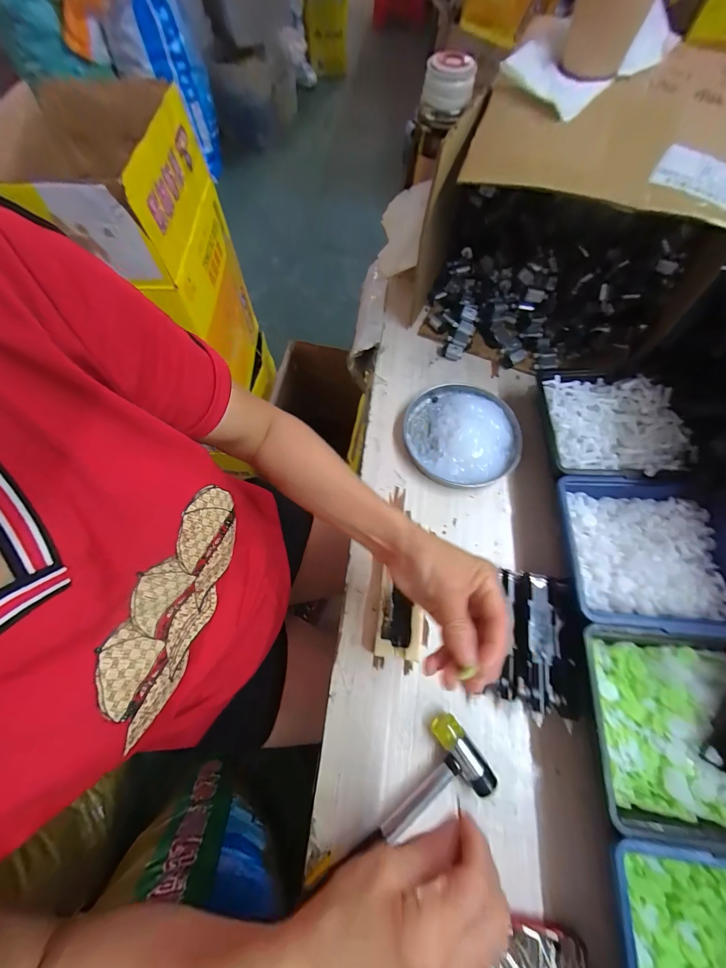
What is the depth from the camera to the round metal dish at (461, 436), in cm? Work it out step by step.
Opposite edges: (402, 436), (521, 436)
Real size across the view ≈ 15.1 cm
Size in the image = 521 - 402 = 119 px
Focal length ≈ 330 px
Distance from the camera = focal length · real size / size in the image = 330 · 15.1 / 119 = 41.9 cm
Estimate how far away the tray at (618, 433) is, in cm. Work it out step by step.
Opposite edges: (551, 432), (690, 432)
Real size across the view ≈ 15.9 cm
Size in the image = 690 - 551 = 139 px
Distance from the camera = focal length · real size / size in the image = 330 · 15.9 / 139 = 37.7 cm
